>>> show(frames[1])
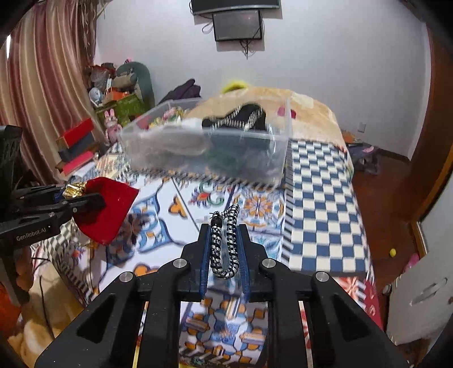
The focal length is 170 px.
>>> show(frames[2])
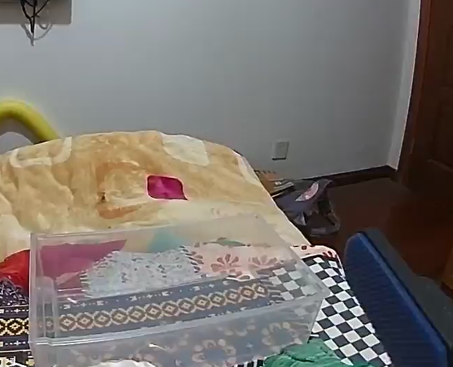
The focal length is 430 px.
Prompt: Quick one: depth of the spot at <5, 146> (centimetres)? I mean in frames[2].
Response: 153.6 cm

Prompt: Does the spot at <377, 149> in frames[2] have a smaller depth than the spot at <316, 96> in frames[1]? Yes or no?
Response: no

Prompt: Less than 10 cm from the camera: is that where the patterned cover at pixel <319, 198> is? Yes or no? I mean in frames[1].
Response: no

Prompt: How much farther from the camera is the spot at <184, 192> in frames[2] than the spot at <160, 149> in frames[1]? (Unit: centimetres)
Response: 72.1 cm

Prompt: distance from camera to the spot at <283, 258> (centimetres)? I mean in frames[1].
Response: 14.7 cm

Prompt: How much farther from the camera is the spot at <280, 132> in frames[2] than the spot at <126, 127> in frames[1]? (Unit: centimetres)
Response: 187.0 cm

